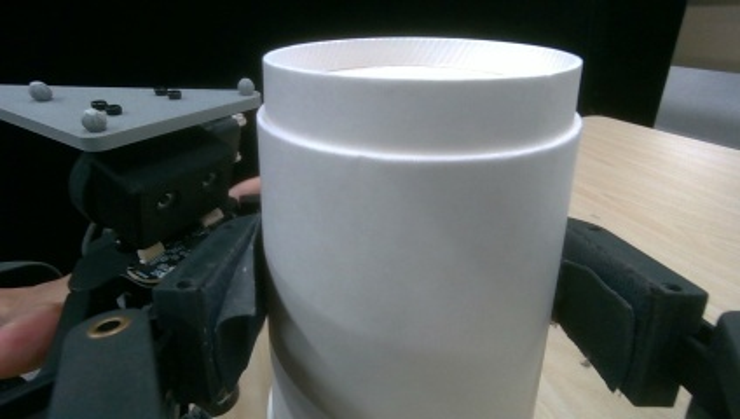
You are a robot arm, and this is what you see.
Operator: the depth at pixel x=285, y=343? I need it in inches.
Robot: I'd say 3.1 inches.
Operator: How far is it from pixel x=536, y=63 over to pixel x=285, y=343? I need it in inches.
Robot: Around 3.1 inches.
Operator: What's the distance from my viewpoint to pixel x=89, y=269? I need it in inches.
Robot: Roughly 5.0 inches.
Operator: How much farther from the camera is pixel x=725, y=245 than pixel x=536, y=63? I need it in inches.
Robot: 8.7 inches.
